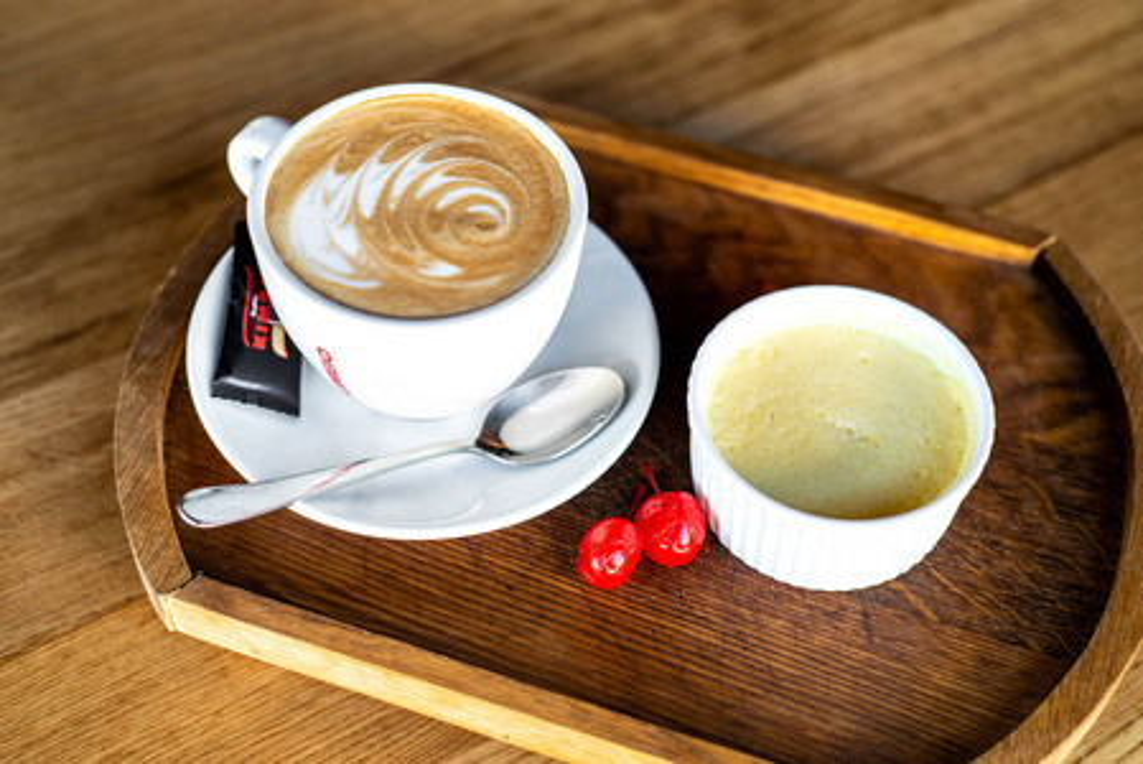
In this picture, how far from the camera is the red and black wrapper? 22.4 inches
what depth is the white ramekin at 20.2 inches
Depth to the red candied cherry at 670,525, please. 21.0 inches
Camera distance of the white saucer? 21.7 inches
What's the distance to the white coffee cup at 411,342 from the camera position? 20.2 inches
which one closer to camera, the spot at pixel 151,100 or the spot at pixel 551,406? the spot at pixel 551,406
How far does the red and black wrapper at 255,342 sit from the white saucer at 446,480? 3.0 inches
